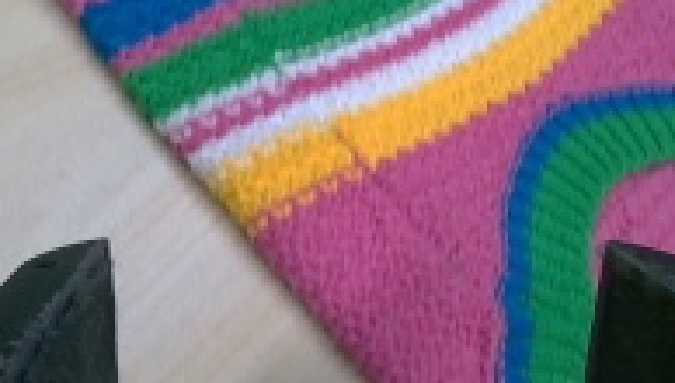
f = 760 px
The spot at pixel (x=5, y=381) and the sweater at (x=457, y=123) are 5.3 in apart.
The vector from the spot at pixel (x=43, y=189) to the spot at pixel (x=325, y=374) has a length of 2.7 in.
The spot at pixel (x=342, y=224) sits 6.2 in from the camera.
The spot at pixel (x=5, y=381) sits 2.6 in from the camera.
The distance from the spot at pixel (x=342, y=224) to the spot at pixel (x=471, y=228) is 1.2 in.
